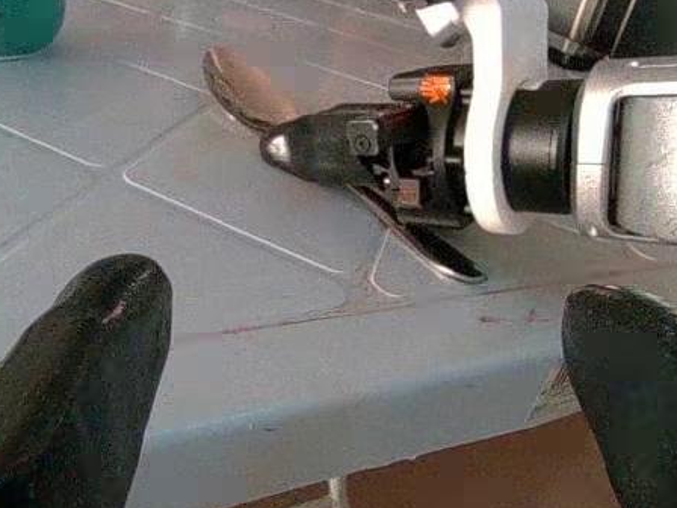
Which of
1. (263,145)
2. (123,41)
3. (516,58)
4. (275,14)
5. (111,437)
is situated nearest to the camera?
(111,437)

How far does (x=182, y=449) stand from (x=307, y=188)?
5.51 inches

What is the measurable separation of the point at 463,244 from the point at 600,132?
7.9cm

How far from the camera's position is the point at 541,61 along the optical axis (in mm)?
217

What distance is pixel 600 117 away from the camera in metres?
0.18

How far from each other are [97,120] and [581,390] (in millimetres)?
249

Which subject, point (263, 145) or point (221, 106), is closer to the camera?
point (263, 145)

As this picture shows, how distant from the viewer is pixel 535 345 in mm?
205

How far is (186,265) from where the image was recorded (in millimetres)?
201

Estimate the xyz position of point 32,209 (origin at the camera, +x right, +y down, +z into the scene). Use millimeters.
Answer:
(-105, -15, 209)

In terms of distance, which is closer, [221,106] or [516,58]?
[516,58]

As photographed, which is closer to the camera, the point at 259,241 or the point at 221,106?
the point at 259,241

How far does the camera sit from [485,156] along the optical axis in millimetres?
208

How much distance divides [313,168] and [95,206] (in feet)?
0.28

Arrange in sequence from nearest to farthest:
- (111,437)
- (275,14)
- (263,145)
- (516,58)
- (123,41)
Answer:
(111,437) → (516,58) → (263,145) → (123,41) → (275,14)

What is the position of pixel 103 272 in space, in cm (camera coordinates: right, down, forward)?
(-3.4, 0.3, 8.8)

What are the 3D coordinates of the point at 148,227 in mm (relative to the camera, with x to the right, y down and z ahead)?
(-67, -9, 215)

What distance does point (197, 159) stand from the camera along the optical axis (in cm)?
26.7

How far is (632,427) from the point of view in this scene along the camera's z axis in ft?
0.27

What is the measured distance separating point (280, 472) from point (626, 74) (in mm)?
150

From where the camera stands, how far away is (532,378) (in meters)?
0.20

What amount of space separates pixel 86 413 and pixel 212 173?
20.0 centimetres

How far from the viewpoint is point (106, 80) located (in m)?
0.32
